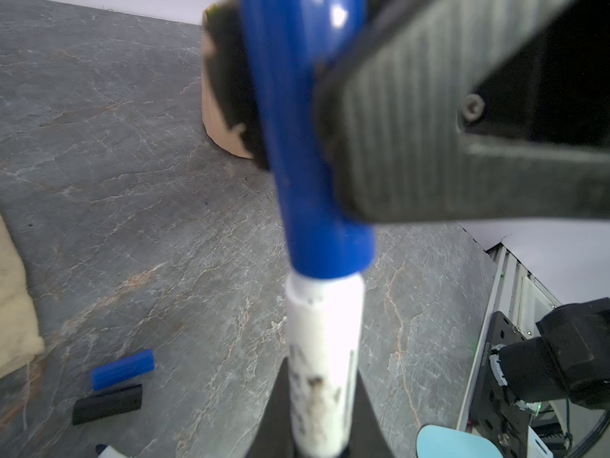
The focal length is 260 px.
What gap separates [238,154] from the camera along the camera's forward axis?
1.119 feet

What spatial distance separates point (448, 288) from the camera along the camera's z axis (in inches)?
15.56

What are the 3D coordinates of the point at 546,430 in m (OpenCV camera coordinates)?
(0.312, 0.243, 0.327)

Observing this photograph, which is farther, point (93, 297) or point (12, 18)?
point (12, 18)

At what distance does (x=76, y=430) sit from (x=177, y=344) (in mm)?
66

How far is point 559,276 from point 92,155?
818 millimetres

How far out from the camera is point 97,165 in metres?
0.257

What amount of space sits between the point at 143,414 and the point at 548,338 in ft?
1.298

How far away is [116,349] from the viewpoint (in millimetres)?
190

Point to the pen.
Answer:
(321, 317)

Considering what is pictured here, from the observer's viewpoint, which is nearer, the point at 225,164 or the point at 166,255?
the point at 166,255

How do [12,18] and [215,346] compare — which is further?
[12,18]

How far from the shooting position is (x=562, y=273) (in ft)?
1.738

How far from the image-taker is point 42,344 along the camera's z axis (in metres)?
0.169

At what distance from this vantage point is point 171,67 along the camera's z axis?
1.279ft

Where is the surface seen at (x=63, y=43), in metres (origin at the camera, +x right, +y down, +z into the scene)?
(-0.297, -0.213, 0.322)

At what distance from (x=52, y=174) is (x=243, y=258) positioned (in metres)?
0.180

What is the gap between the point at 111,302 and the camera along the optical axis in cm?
20.3
